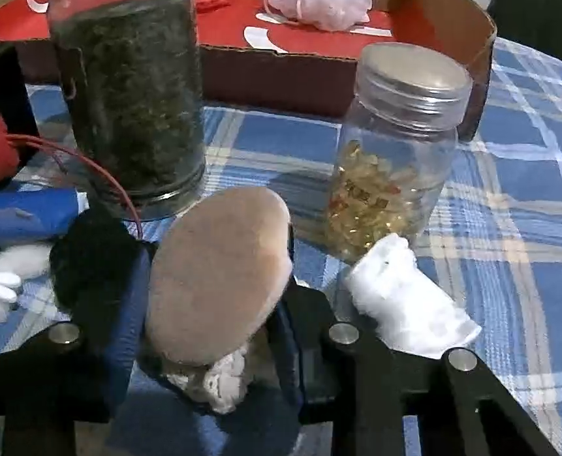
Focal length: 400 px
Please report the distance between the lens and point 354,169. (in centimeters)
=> 14.0
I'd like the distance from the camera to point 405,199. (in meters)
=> 0.137
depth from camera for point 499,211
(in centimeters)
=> 18.6
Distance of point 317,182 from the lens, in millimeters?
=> 194
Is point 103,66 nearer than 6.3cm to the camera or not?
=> no
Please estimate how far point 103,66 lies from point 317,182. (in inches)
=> 4.5
